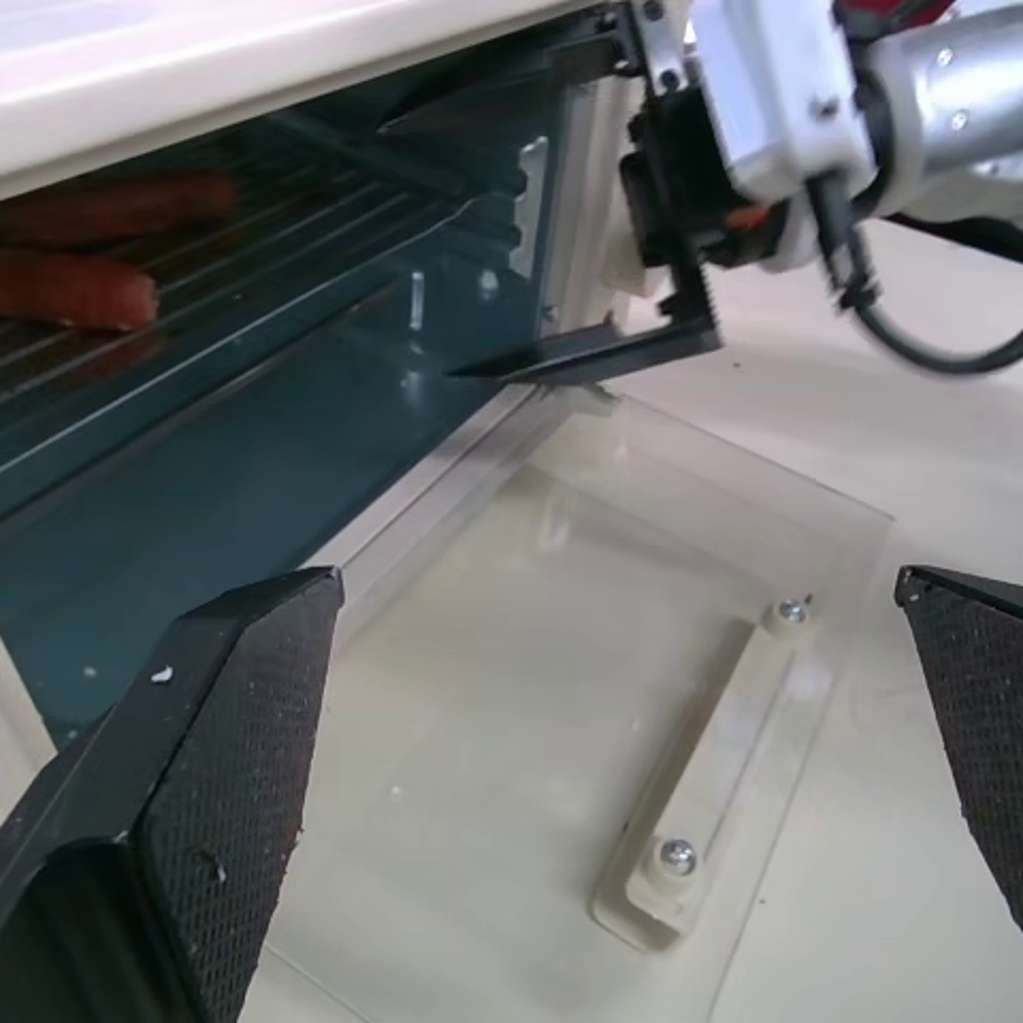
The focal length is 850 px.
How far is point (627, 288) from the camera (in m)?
0.346
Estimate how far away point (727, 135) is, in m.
0.198
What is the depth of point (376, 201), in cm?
34.5
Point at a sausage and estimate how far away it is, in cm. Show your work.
Position in the image: (105, 288)
Edges: (6, 315), (12, 249)
Apparent span = √((12 - 6)² + (315 - 249)²) = 66 px
True span ≈ 2.1 cm
Depth = focal length · true span / apparent span = 850 · 2.1 / 66 = 27.0 cm
